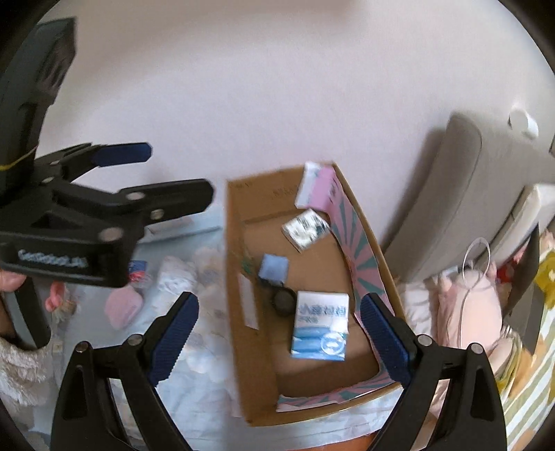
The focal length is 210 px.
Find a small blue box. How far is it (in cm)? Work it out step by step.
Position in the image: (274, 266)
Opposite edges: (270, 284), (276, 255)
Apparent size = sqrt((276 - 270)^2 + (284 - 255)^2) = 30 px
True size: about 3.8 cm
Depth = focal length * true size / apparent size = 210 * 3.8 / 30 = 26.6 cm
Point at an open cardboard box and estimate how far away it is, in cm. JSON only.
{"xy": [243, 347], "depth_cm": 17.9}
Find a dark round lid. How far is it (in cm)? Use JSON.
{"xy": [283, 302], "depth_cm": 25.5}
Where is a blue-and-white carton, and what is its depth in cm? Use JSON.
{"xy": [321, 326], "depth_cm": 22.6}
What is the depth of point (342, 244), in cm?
29.1
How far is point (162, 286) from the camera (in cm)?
29.6
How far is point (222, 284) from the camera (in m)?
0.30
